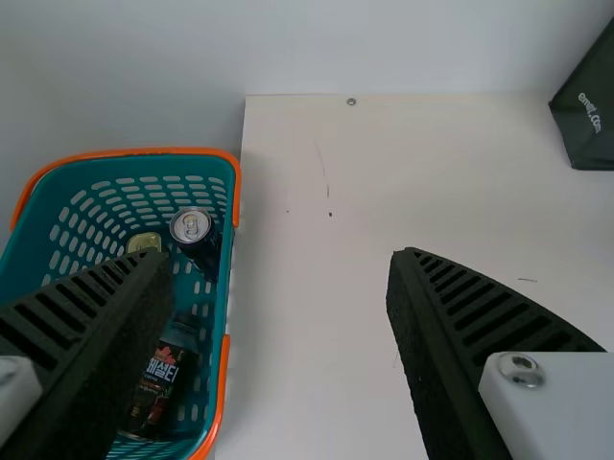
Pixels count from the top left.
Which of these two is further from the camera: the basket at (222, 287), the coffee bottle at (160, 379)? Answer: The coffee bottle.
